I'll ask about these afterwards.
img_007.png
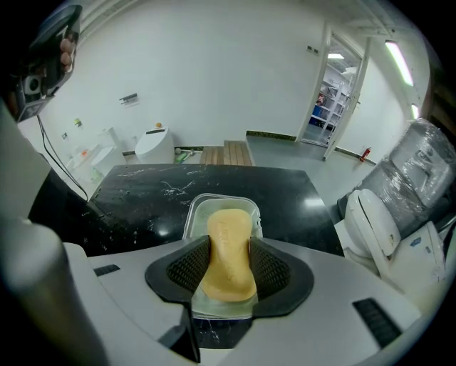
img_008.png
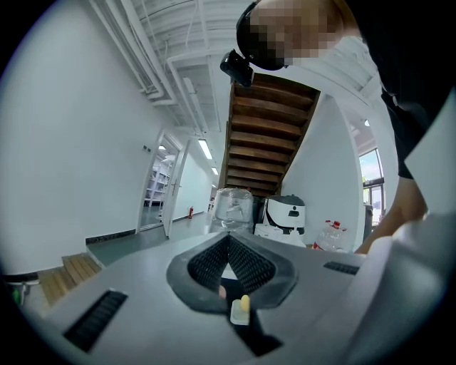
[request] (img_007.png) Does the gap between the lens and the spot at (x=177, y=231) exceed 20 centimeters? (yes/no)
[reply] No.
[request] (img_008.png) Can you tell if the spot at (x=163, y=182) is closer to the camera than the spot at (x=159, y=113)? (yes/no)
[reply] No.
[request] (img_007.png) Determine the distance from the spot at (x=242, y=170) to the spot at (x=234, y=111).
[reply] 151.8 centimeters.
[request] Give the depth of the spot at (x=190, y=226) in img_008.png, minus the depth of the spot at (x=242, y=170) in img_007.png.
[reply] 254.7 centimeters.
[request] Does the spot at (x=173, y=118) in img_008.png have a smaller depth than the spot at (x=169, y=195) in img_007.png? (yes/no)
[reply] No.
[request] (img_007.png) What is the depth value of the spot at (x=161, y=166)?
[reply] 21.4 centimeters.
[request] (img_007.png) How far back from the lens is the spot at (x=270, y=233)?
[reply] 13.8 centimeters.
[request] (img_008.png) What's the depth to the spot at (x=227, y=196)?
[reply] 137.6 centimeters.
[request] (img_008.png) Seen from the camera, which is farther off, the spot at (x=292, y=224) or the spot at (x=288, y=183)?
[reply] The spot at (x=288, y=183).
